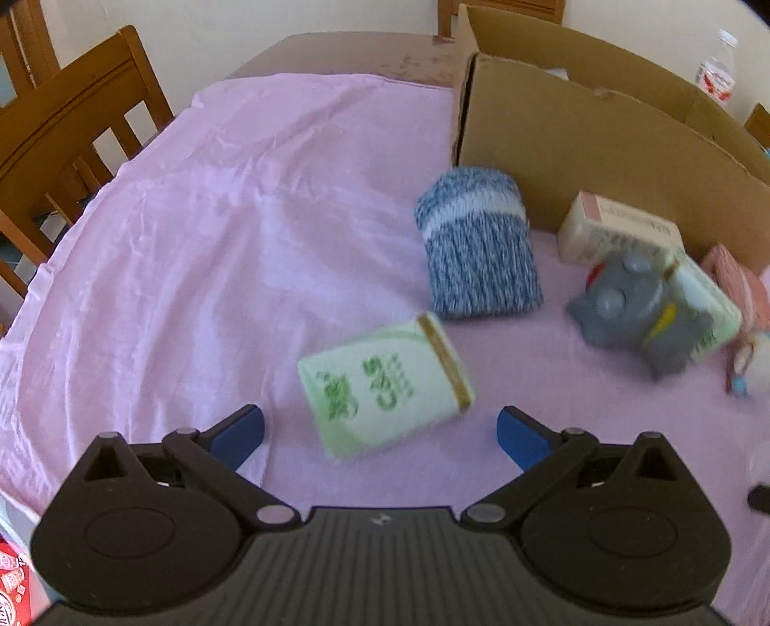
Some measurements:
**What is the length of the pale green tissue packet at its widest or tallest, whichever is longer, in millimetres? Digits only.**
63

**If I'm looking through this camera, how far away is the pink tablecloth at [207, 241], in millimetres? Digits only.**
203

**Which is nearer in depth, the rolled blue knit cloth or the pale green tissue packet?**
pale green tissue packet

